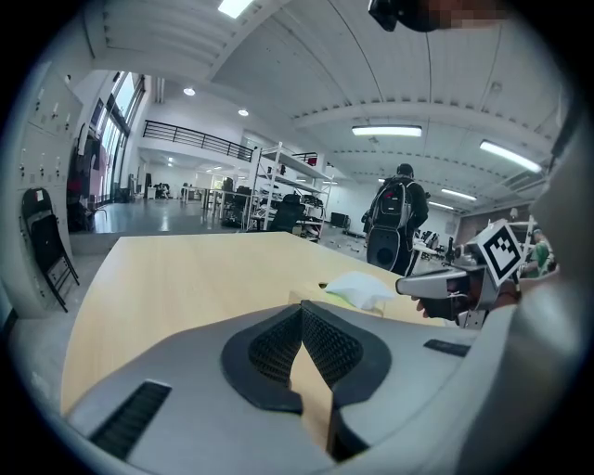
[request] Estimate, in the real 3D scene, the distance from the point at (228, 197) to the point at (320, 109).
[reply] 358cm
[request] 700cm — is the point at (228, 197) closer than that to the camera?
[reply] yes
[request] Looking at this photo, is the point at (392, 120) farther from the camera than the point at (327, 124)?
[reply] no
[request] Work out how far the point at (231, 198) is from the point at (392, 120).
[reply] 464cm
[request] Estimate how far the point at (327, 124) lies from the point at (182, 280) in the physical scene.
[reply] 353cm
[request] Estimate the distance from the camera to the point at (231, 198).
[reply] 425cm
[request] Depth to the point at (305, 121), please.
[reply] 242cm
